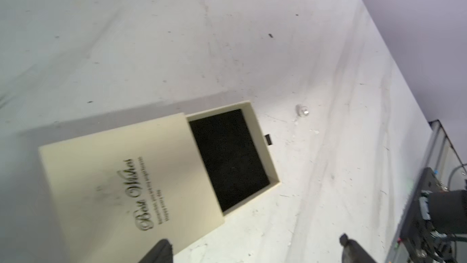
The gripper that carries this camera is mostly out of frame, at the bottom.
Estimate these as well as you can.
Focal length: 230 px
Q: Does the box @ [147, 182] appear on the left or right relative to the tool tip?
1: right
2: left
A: 2
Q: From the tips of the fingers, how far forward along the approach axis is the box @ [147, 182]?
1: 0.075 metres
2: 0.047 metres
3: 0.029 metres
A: 2
